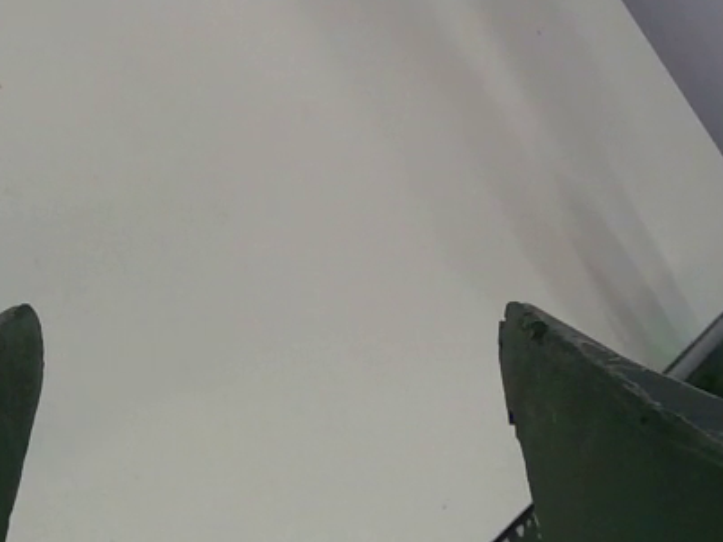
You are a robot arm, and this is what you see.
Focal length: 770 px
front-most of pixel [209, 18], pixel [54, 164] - Pixel [54, 164]
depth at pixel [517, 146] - 52 cm
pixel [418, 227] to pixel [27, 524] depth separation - 18 cm
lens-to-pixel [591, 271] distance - 51 cm
